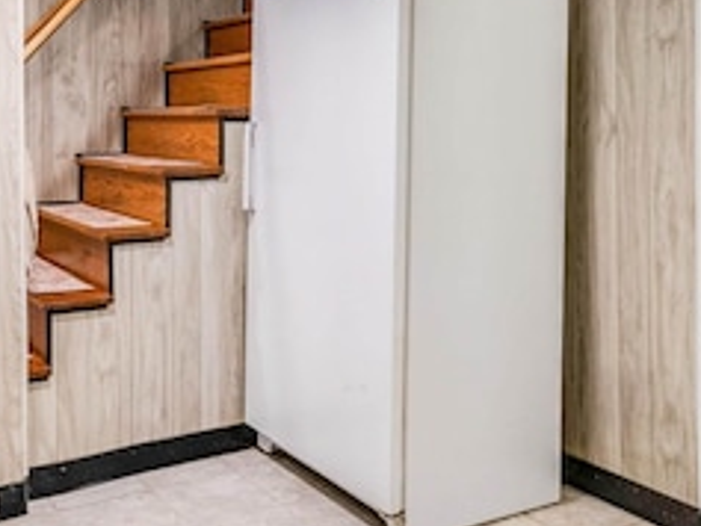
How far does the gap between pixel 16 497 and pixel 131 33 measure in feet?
6.81

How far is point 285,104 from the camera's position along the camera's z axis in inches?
114

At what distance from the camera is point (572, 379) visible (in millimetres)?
3155

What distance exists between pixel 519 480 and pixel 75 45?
8.27 feet

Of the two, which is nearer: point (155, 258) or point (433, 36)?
point (433, 36)

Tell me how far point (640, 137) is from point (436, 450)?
122 centimetres

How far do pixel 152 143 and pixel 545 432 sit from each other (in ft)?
6.19

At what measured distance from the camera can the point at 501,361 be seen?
9.34 feet

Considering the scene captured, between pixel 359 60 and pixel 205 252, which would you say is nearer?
pixel 359 60

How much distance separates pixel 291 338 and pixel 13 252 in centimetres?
103

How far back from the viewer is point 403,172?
2.51 meters

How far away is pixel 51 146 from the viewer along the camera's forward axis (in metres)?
3.53

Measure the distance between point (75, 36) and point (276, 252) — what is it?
146 cm

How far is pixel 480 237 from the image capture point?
2724 millimetres

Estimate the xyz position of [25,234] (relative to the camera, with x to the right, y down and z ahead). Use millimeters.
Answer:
(-1068, -91, 2576)

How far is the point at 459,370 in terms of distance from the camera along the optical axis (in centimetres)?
274

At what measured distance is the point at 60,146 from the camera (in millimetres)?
3557

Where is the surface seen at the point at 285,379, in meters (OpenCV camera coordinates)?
(-0.25, 0.41, 3.08)

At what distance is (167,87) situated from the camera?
12.4 ft

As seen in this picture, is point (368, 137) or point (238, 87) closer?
point (368, 137)

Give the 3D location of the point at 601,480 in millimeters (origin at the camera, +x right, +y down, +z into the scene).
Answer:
(836, 712, 3111)
